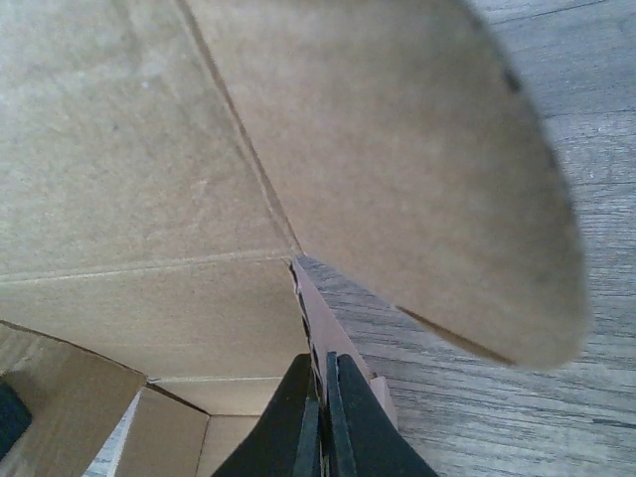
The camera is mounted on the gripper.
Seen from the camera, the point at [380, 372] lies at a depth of 20 centimeters.
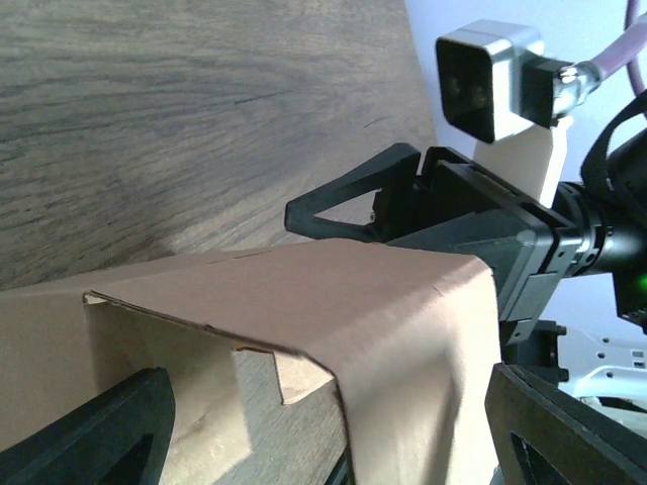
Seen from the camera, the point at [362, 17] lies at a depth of 46 centimeters.
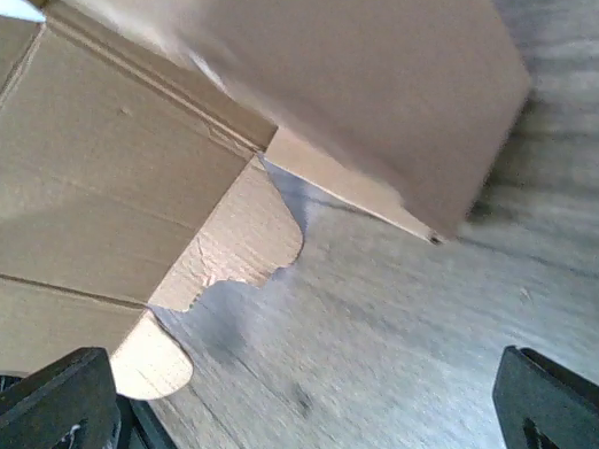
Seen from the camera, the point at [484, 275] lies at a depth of 15 centimeters.
